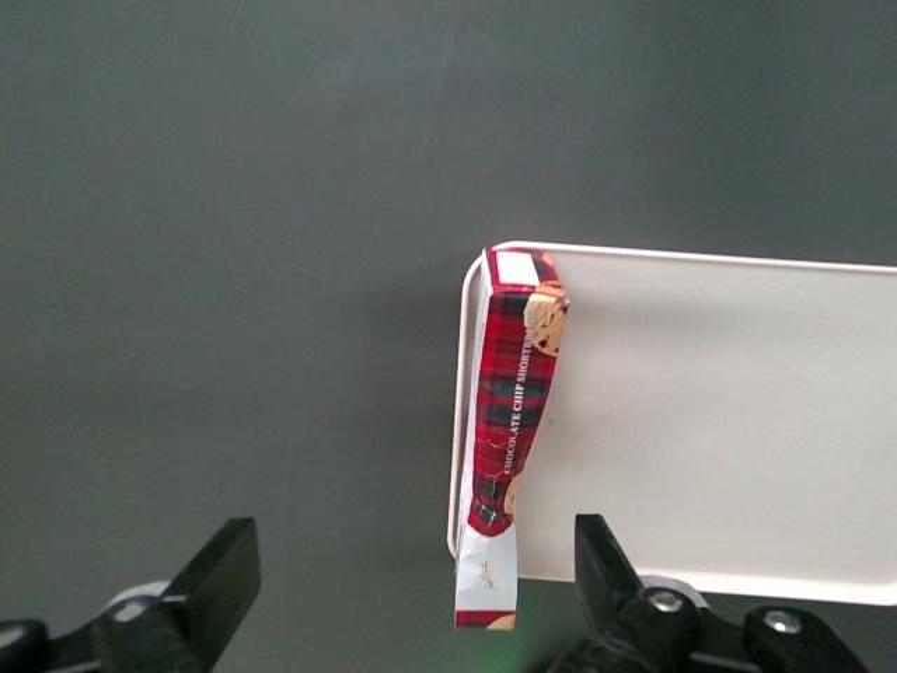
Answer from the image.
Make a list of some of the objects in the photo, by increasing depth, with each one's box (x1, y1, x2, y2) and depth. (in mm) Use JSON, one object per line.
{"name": "red plaid cookie packet", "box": [456, 248, 568, 630], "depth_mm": 254}
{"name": "white rectangular tray", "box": [447, 243, 897, 604], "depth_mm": 372}

